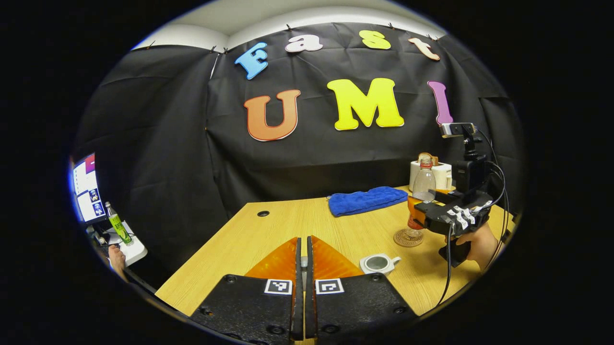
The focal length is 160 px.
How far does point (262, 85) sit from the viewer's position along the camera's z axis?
0.68m

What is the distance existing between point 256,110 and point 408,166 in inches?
31.52

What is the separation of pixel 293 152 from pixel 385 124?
0.44 metres

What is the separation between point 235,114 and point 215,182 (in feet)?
1.41

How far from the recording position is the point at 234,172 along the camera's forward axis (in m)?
0.75

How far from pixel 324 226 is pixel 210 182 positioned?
0.64 m

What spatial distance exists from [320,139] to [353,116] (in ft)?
0.63

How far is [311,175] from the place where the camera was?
0.68 m

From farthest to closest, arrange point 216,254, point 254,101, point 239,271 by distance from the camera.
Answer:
point 254,101 → point 216,254 → point 239,271

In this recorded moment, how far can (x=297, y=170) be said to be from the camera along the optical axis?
685mm

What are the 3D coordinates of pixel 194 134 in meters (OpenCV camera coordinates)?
(-0.585, -0.243, 0.641)

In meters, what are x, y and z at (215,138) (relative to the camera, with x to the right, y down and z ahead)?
(-0.482, -0.223, 0.711)

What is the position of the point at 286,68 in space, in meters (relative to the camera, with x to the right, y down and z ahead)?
(-0.096, -0.652, 0.633)

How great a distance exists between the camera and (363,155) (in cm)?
62.2

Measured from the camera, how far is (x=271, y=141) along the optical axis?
2.254ft

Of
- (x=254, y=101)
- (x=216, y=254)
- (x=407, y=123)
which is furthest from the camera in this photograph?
(x=254, y=101)

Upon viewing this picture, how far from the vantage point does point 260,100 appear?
682 mm

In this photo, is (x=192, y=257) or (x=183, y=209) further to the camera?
(x=183, y=209)

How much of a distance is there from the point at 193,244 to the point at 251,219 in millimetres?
443

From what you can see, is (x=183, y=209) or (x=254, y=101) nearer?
(x=183, y=209)

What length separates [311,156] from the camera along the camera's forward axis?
2.177 feet

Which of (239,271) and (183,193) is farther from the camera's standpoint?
(183,193)

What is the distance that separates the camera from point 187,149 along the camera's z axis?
605 millimetres
